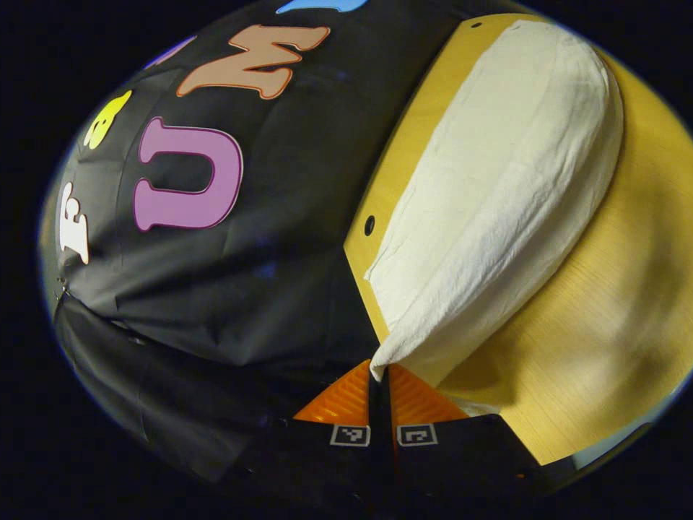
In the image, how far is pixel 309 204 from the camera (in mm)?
591

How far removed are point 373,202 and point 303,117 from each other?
0.30m

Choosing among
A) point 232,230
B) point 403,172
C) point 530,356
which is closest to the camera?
point 530,356

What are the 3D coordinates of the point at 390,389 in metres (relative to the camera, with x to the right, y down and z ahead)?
(0.018, 0.070, 0.093)

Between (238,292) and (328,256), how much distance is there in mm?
300

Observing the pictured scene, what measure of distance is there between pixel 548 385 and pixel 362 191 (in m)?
0.63

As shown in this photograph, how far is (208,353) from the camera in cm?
62.9

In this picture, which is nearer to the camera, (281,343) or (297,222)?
(297,222)

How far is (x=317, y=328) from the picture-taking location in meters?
0.77

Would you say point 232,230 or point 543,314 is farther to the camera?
point 232,230

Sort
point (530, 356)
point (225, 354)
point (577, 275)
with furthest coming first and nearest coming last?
point (225, 354) > point (530, 356) > point (577, 275)

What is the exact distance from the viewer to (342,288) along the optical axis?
29.68 inches

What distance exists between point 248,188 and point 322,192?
192mm

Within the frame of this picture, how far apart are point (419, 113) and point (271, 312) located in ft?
2.46

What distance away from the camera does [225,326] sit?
63.6 centimetres

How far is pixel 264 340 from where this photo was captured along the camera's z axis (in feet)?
2.30

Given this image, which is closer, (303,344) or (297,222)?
(297,222)

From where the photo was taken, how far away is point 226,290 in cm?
61.0

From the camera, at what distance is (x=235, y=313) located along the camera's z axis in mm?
641

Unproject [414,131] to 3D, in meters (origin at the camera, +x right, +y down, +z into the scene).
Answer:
(0.141, -0.335, 0.433)

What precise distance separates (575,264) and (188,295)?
0.80 meters

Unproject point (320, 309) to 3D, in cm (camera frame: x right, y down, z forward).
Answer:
(-9.0, 18.5, 74.8)

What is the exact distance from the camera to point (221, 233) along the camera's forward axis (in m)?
0.54
